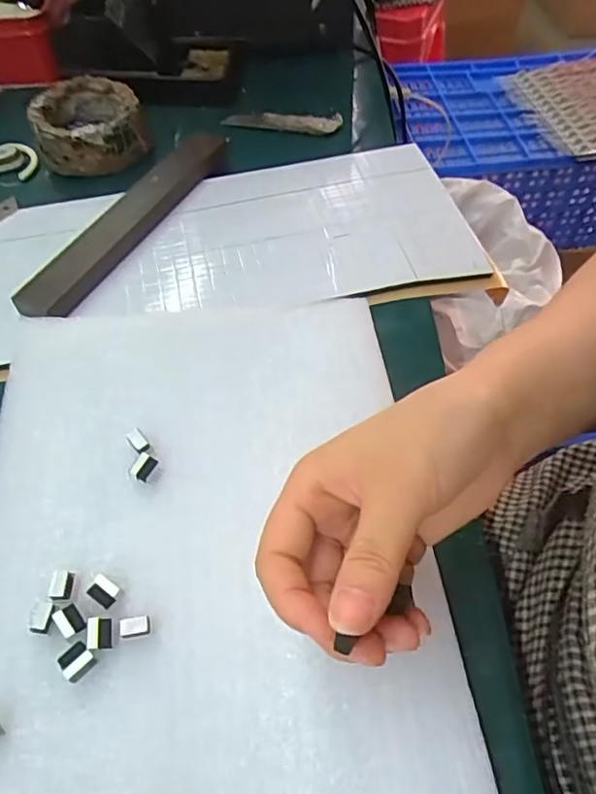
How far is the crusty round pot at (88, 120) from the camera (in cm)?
46.6
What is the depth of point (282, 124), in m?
0.490
